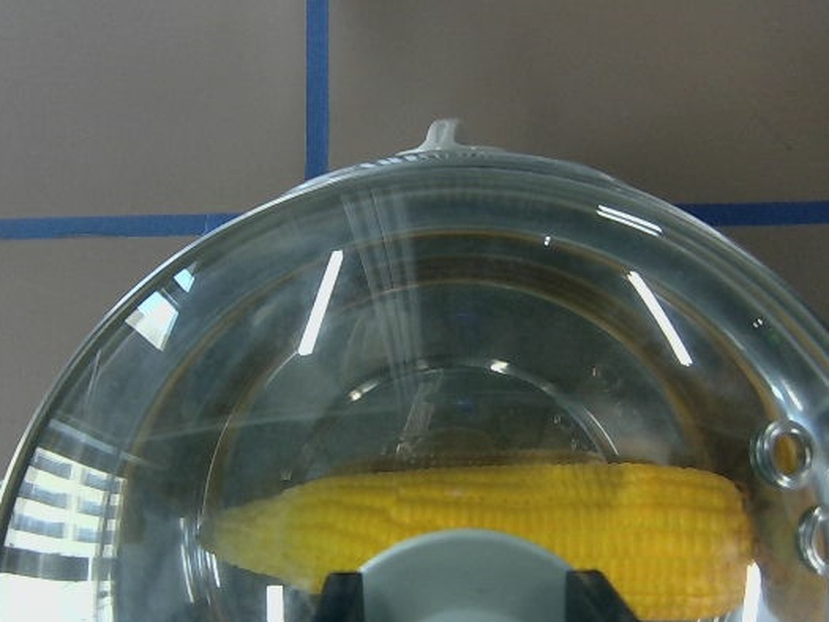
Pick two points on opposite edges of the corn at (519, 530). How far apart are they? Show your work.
Physical size: about 16.6 cm
Endpoints: (235, 507), (750, 550)
Apparent size = sqrt((750 - 235)^2 + (550 - 507)^2) = 517 px
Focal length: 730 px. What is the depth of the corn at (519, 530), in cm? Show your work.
Depth = focal length * physical size / apparent size = 730 * 16.6 / 517 = 23.4 cm
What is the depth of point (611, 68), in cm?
32.0
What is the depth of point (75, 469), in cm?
20.2
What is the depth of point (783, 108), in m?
0.32
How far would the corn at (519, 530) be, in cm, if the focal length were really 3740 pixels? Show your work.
Depth = focal length * physical size / apparent size = 3740 * 16.6 / 517 = 120.1 cm
